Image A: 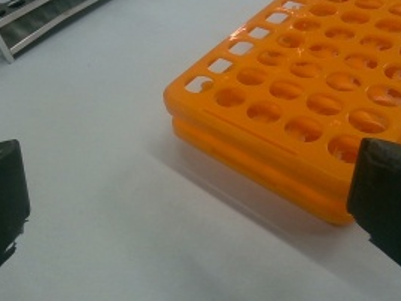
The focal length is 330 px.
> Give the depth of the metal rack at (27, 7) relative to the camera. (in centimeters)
31.4 cm
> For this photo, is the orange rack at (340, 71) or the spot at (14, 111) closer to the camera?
The orange rack at (340, 71)
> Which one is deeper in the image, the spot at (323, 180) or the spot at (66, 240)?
The spot at (66, 240)
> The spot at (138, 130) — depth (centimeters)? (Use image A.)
24.5 cm
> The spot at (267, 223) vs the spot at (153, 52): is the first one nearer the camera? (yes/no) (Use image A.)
Yes
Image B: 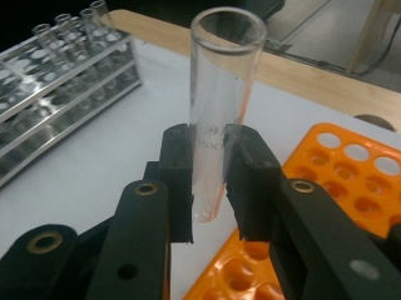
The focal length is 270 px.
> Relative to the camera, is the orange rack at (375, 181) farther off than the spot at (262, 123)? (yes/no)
No
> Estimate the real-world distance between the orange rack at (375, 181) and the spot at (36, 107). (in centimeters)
31.4 cm
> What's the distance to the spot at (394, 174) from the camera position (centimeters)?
21.2 cm
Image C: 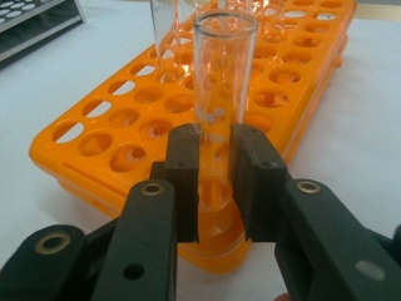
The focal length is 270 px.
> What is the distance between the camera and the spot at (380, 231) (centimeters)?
14.2 cm
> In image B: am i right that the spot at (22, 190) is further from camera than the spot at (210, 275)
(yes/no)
Yes
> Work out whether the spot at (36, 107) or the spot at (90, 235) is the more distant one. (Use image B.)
The spot at (36, 107)
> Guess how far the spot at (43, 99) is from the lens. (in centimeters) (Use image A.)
27.9 cm
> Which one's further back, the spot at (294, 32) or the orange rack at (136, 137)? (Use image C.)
The spot at (294, 32)
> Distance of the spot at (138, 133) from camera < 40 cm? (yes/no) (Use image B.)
Yes
